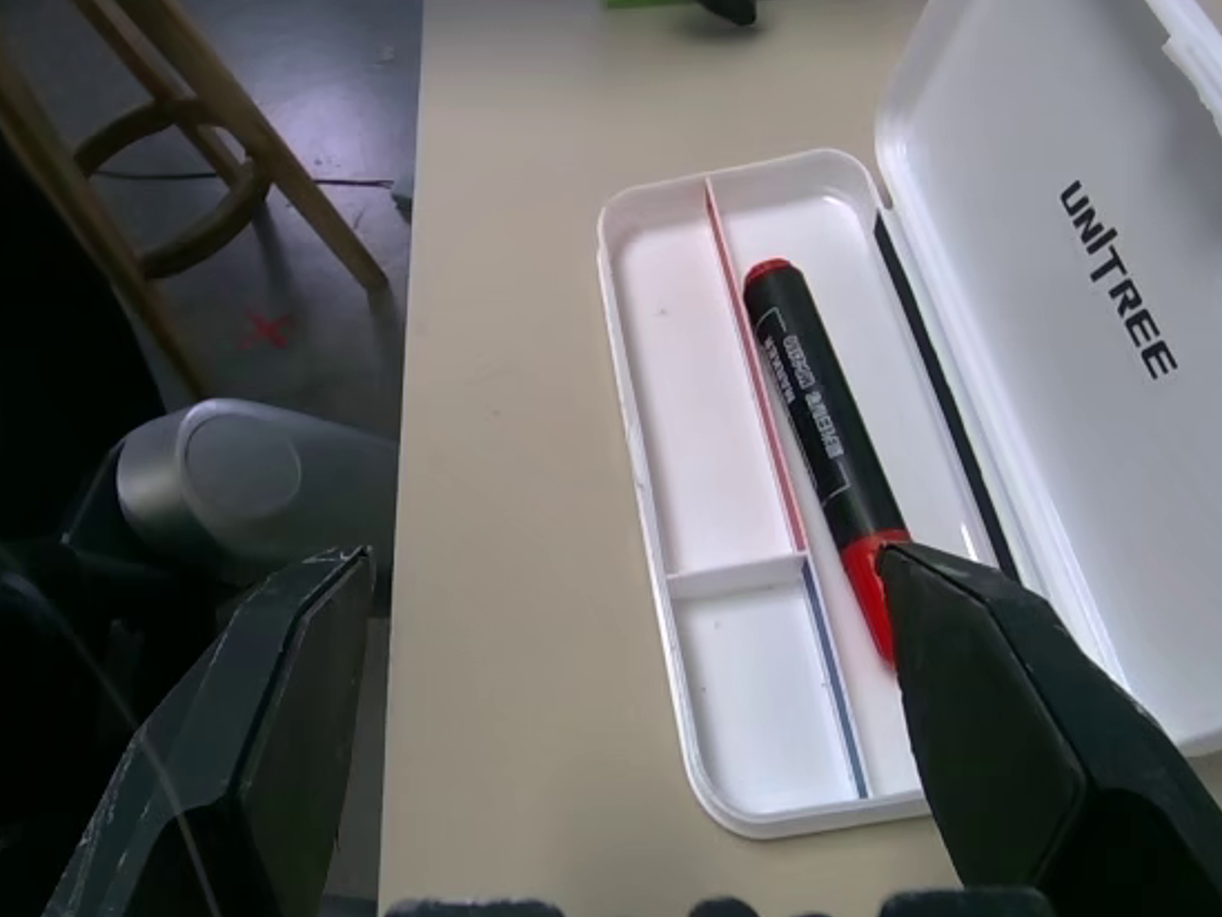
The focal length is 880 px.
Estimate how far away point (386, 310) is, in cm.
128.3
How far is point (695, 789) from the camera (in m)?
0.21
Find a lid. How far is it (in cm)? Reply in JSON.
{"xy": [1085, 148], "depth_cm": 19.5}
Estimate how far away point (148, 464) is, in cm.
41.0
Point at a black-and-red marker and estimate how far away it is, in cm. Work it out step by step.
Location: (851, 484)
Endpoints: (811, 469), (871, 446)
Apparent size = sqrt((871 - 811)^2 + (469 - 446)^2) = 64 px
True size ≈ 1.6 cm
Distance from the camera = focal length * true size / apparent size = 880 * 1.6 / 64 = 22.0 cm
